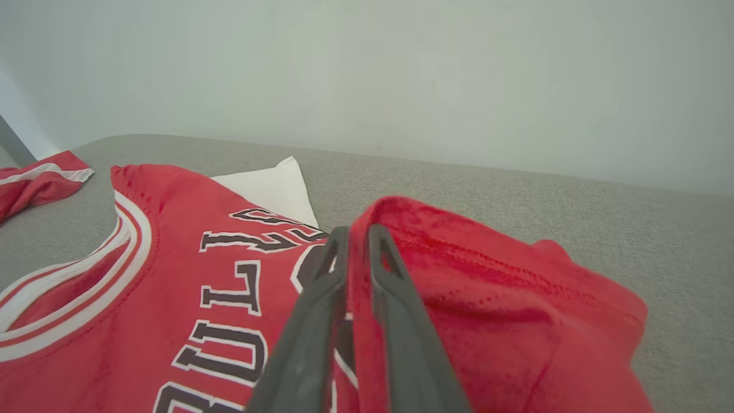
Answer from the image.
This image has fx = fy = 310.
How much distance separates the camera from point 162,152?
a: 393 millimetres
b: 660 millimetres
a
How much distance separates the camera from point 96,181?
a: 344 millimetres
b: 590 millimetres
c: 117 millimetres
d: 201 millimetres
a
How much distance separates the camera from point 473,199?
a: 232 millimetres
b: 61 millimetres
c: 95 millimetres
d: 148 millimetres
a
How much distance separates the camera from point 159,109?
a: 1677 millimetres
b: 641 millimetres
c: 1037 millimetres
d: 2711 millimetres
b
